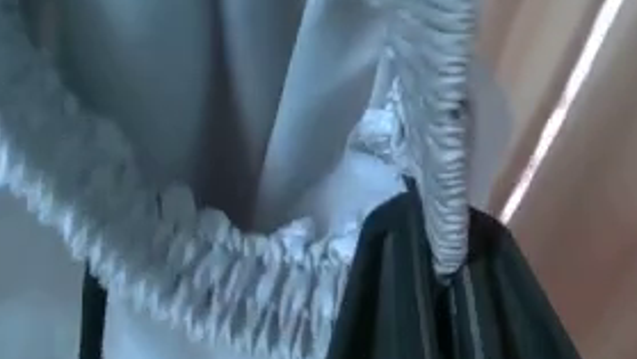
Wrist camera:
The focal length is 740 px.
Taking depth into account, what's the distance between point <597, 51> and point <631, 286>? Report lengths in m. 0.272 m
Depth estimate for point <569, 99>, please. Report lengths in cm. 73.7 cm
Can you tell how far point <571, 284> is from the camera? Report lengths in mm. 851 mm
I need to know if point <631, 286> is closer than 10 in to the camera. No
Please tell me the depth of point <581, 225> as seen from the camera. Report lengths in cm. 80.0 cm
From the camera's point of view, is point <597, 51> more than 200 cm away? No
